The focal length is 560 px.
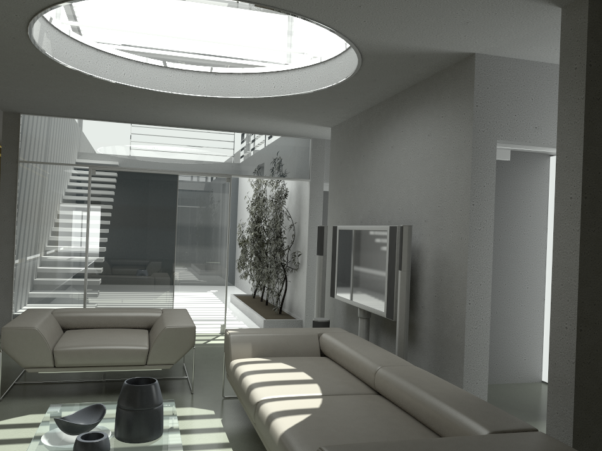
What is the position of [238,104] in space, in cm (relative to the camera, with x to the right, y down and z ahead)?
(-66, -127, 591)

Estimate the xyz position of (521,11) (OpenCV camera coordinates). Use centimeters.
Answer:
(126, -123, 323)

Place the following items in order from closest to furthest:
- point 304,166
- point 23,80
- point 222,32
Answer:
point 222,32
point 23,80
point 304,166

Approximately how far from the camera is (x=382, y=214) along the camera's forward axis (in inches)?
213

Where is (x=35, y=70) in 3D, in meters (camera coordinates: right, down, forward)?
(-2.30, -1.35, 4.86)

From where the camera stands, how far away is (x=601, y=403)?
3004 millimetres

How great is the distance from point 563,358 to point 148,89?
4200 mm

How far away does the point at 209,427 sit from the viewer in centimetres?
389

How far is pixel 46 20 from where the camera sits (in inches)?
169

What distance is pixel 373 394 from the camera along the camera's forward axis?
3.46 metres

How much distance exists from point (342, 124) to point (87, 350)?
3.78 m

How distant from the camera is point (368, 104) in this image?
567cm

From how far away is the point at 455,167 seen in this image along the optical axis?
13.7 ft

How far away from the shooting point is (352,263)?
5.50 meters

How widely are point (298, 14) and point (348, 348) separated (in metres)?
2.25

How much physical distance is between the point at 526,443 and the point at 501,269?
2156mm

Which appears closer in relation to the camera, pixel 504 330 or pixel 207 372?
pixel 504 330

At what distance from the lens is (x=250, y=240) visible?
8.92 m

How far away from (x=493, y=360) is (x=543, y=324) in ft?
1.66

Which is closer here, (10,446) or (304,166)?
(10,446)

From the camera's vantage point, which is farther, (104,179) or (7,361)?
(104,179)

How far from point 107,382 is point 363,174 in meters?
3.20

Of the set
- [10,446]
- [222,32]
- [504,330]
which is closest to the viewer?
[10,446]
